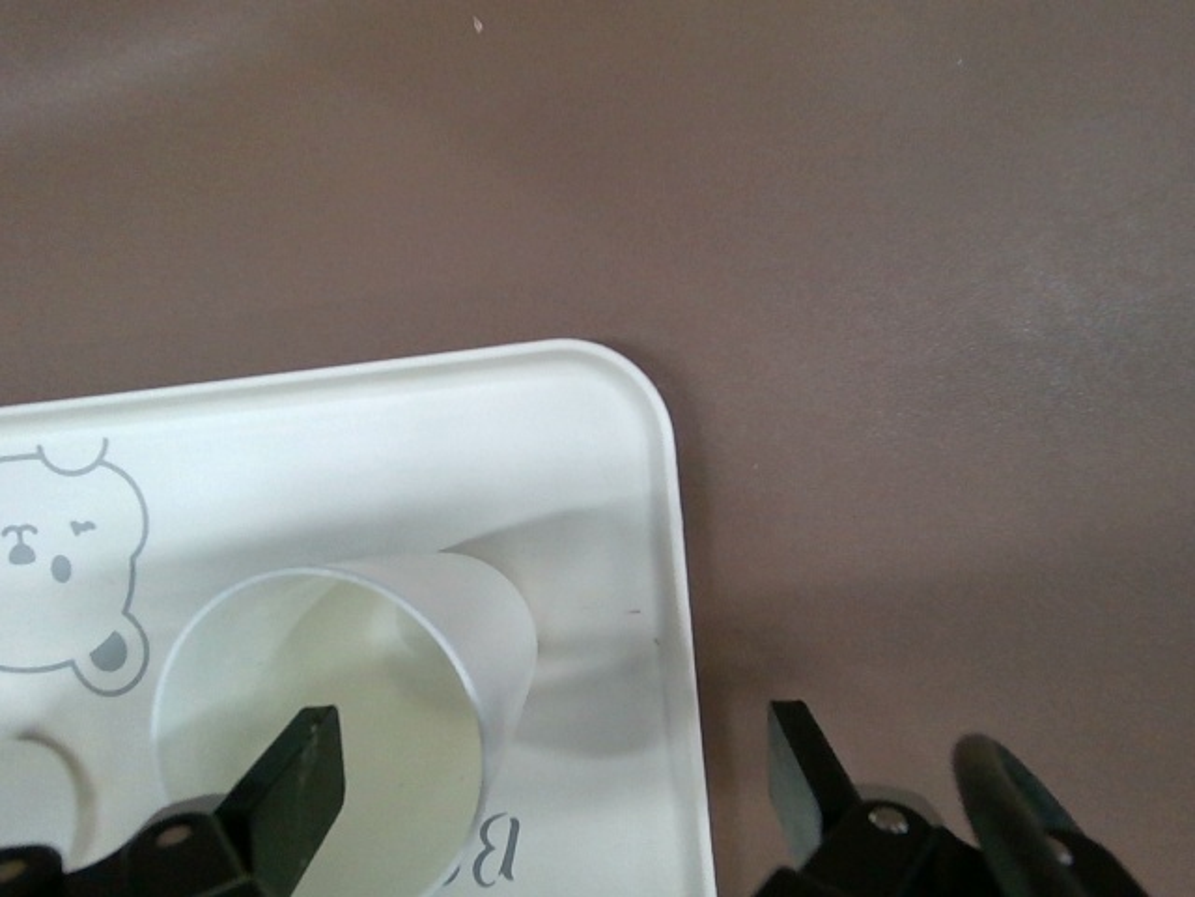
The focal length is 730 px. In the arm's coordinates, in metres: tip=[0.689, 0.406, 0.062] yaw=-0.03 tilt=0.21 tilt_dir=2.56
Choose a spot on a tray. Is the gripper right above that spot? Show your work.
Tray: pixel (525, 458)
Where the gripper would land: (601, 641)
Gap right in the image ≈ -0.024 m
Gap up in the image ≈ 0.057 m
Image right, in the arm's axes = (cos(yaw), sin(yaw)) = (cos(-0.03), sin(-0.03)) = (1.000, -0.030)
Image up, in the arm's axes = (-sin(yaw), cos(yaw)) = (0.030, 1.000)
Move = gap right × image right + gap up × image up = -0.024 × (1.000, -0.030) + 0.057 × (0.030, 1.000) = (-0.022, 0.058) m
Goal = tip + move = (0.689, 0.406) + (-0.022, 0.058) = (0.667, 0.464) m
Distance to move = √((-0.022)² + 0.058²) = 0.062 m
Lined up (within 0.02 m)? 0.062 ≥ 0.02, so no
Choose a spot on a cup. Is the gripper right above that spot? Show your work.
Cup: pixel (400, 673)
Where the gripper would land: (601, 641)
Gap right in the image ≈ -0.065 m
Gap up in the image ≈ -0.012 m
Image right, in the arm's axes = (cos(yaw), sin(yaw)) = (cos(-0.03), sin(-0.03)) = (1.000, -0.030)
Image up, in the arm's axes = (-sin(yaw), cos(yaw)) = (0.030, 1.000)
Move = gap right × image right + gap up × image up = -0.065 × (1.000, -0.030) + (-0.012) × (0.030, 1.000) = (-0.065, -0.010) m
Goal = tip + move = (0.689, 0.406) + (-0.065, -0.010) = (0.624, 0.396) m
Distance to move = √((-0.065)² + (-0.010)²) = 0.066 m
Lined up (within 0.02 m)? 0.066 ≥ 0.02, so no
